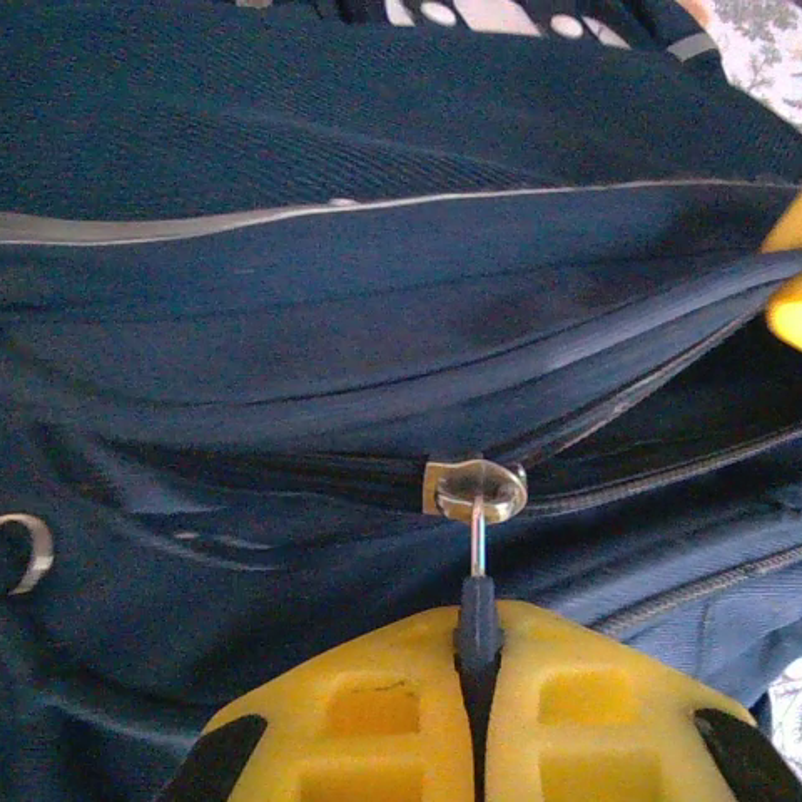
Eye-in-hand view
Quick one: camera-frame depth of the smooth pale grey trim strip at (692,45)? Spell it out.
thirty-three centimetres
